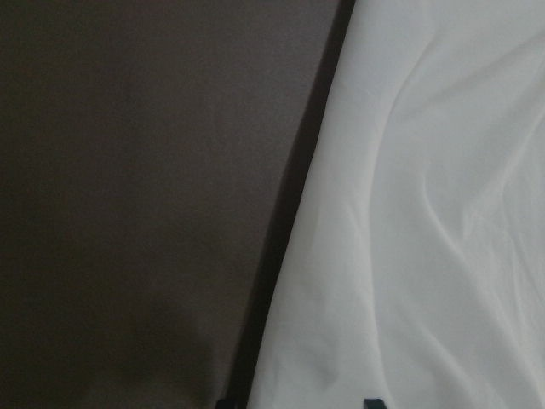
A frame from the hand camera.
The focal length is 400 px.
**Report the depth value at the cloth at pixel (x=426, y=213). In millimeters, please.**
232 millimeters.

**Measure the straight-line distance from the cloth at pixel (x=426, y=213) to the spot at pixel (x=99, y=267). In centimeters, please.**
17.7 centimeters.

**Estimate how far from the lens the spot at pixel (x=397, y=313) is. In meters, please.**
0.212 meters.

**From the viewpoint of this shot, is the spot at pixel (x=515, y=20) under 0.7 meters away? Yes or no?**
Yes.

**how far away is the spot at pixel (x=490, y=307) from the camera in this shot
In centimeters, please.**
25.6 centimeters.

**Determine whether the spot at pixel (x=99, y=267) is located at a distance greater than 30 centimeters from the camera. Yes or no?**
No.

